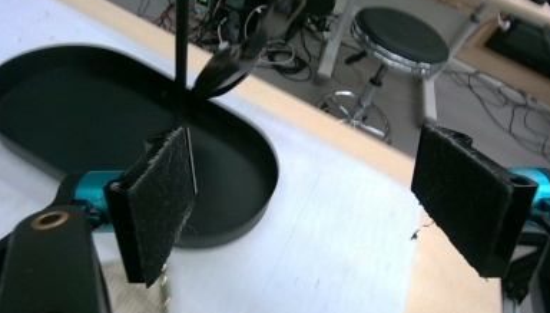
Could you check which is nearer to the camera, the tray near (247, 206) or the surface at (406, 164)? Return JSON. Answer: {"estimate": "tray near (247, 206)"}
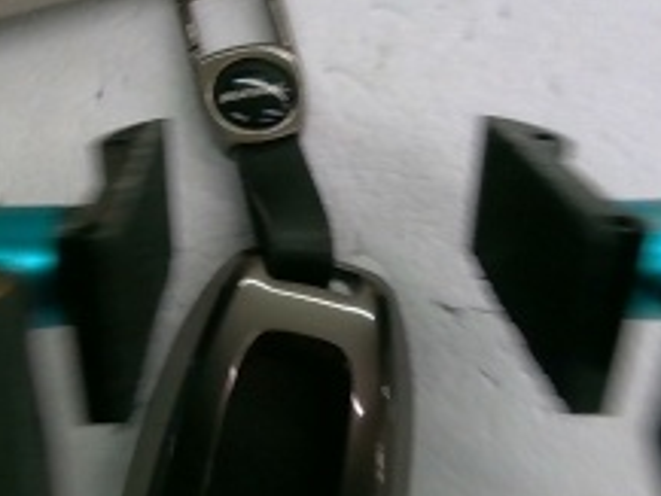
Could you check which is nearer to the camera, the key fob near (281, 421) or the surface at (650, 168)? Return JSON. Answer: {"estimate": "key fob near (281, 421)"}
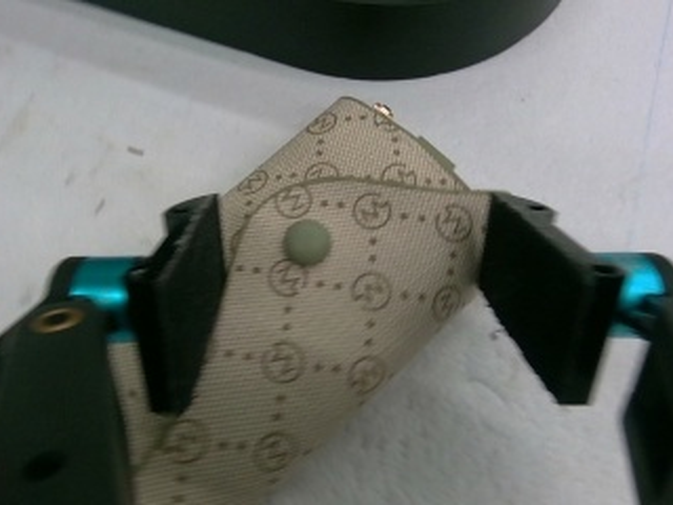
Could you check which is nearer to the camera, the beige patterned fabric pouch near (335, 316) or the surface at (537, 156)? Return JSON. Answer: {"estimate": "beige patterned fabric pouch near (335, 316)"}
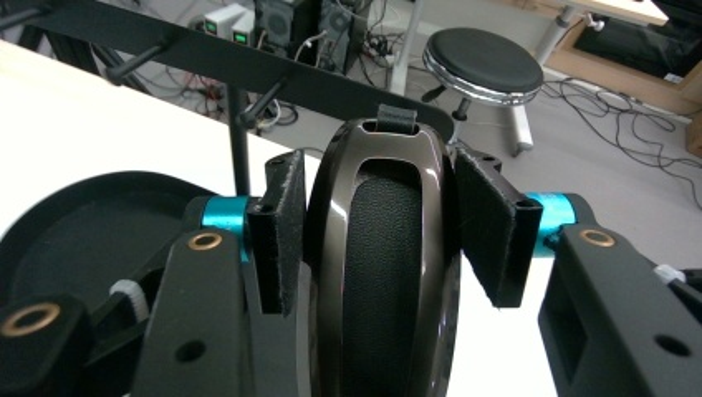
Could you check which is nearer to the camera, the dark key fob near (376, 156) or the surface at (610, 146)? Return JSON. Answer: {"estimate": "dark key fob near (376, 156)"}
